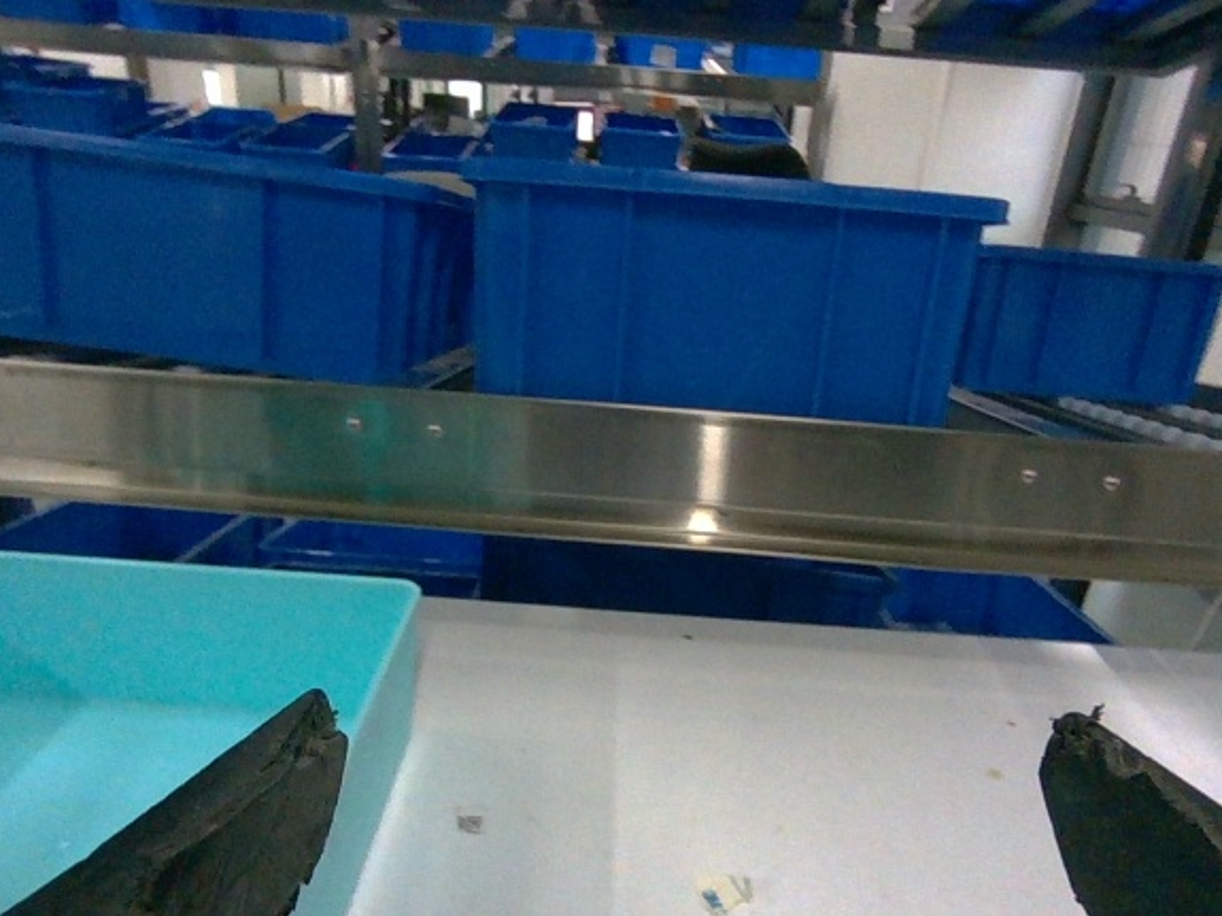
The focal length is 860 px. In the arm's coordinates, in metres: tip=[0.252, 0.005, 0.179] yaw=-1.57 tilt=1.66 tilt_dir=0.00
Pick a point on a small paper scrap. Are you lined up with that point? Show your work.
Small paper scrap: at (723, 895)
Spot straight below the gripper: below the picture
Offset right in the picture ≈ 0.063 m
Offset up in the picture ≈ 0.234 m
Picture right, in the arm's axes = (cos(yaw), sin(yaw)) = (cos(-1.57), sin(-1.57)) = (0.001, -1.000)
Picture up, in the arm's axes = (-sin(yaw), cos(yaw)) = (1.000, 0.001)
Move = offset right × picture right + offset up × picture up = 0.063 × (0.001, -1.000) + 0.234 × (1.000, 0.001) = (0.234, -0.063) m
Target = tip + move = (0.252, 0.005) + (0.234, -0.063) = (0.486, -0.058) m
Distance to move = √(0.234² + (-0.063)²) = 0.242 m
Lined up (within 0.02 m)? 0.242 ≥ 0.02, so no
